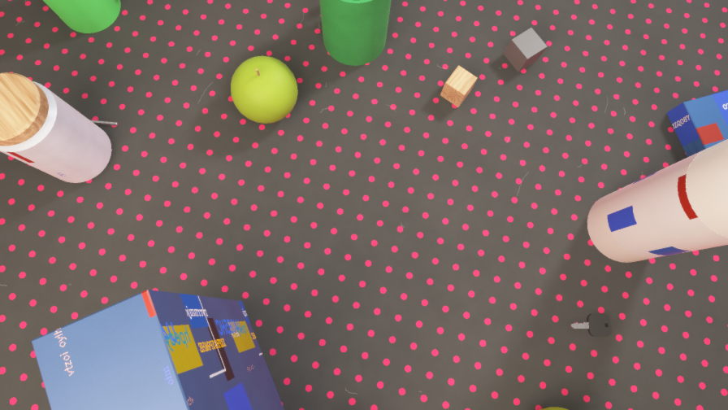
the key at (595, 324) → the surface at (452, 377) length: 0.157m.
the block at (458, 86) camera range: 0.497m.
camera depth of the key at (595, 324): 0.469m.
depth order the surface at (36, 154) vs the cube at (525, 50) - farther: The cube at (525, 50).
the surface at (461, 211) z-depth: 0.496m.
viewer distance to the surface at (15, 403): 0.439m.
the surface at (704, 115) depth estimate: 0.500m.
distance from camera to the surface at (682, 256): 0.492m.
